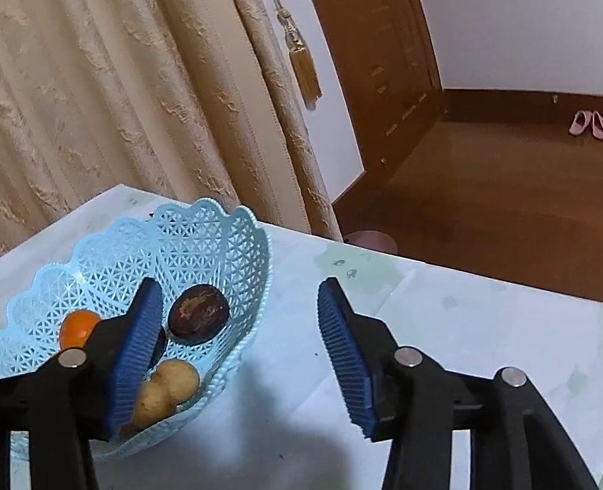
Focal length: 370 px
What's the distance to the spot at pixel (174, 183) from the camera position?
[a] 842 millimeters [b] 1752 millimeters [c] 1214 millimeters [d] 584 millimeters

a

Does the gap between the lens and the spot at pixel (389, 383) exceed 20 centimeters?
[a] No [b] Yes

a

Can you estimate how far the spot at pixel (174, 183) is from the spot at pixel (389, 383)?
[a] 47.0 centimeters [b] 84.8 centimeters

b

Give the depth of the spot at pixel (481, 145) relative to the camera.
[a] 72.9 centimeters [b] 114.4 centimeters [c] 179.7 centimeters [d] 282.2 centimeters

c

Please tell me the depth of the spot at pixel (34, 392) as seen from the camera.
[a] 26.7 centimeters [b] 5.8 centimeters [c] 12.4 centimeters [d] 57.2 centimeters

b

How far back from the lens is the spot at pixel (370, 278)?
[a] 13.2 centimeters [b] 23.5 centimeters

b

